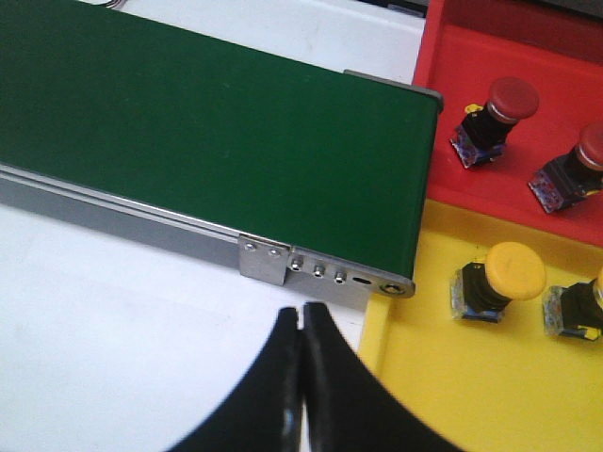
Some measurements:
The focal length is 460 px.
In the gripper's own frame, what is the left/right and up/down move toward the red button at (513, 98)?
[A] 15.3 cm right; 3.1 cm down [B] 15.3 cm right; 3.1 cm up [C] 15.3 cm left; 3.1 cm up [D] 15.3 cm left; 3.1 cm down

B

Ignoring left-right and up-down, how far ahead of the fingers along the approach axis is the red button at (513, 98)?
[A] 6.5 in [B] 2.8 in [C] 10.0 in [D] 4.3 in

C

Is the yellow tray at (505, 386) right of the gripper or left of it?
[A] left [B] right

B

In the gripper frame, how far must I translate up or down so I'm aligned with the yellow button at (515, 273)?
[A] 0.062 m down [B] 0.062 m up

A

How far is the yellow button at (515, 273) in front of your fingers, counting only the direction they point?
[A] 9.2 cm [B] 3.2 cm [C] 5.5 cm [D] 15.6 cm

D

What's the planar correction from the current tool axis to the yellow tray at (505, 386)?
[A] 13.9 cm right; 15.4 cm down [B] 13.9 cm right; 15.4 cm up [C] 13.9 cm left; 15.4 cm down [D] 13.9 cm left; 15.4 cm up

A

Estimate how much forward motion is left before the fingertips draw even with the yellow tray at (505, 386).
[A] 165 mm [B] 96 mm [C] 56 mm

A

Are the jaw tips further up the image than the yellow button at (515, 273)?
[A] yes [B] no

B

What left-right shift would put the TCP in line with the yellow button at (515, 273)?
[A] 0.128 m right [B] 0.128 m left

A

